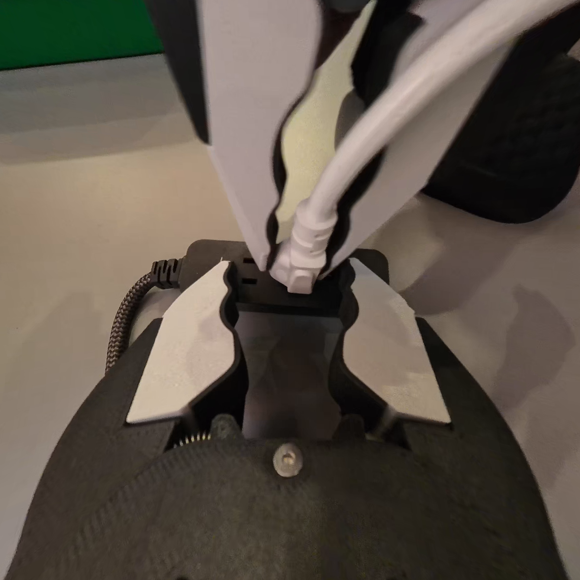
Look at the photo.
**Question:** Give the depth of the surface at column 128, row 320 relative to the camera.
A: 0.042 metres
B: 0.149 metres
C: 0.079 metres
**Answer:** B

**Question:** How far away does the surface at column 544, row 444 sit from the point where this was shot?
A: 0.083 metres
B: 0.208 metres
C: 0.329 metres
D: 0.131 metres
**Answer:** D

**Question:** From this vantage point, how far off is the surface at column 484, row 325?
A: 0.153 metres
B: 0.085 metres
C: 0.047 metres
D: 0.275 metres
**Answer:** A

**Question:** distance from camera to the surface at column 373, row 412?
A: 0.064 metres
B: 0.034 metres
**Answer:** A

**Question:** Check whether the distance from the camera to the surface at column 109, row 133 is below 0.1 metres.
A: No
B: Yes
**Answer:** A

**Question:** How far away does the surface at column 438, row 248 sit from the point where this was shot?
A: 0.342 metres
B: 0.085 metres
C: 0.170 metres
**Answer:** C

**Question:** In this picture, how far from the camera is the surface at column 16, row 251?
A: 0.172 metres
B: 0.356 metres
C: 1.536 metres
D: 0.740 metres
**Answer:** A

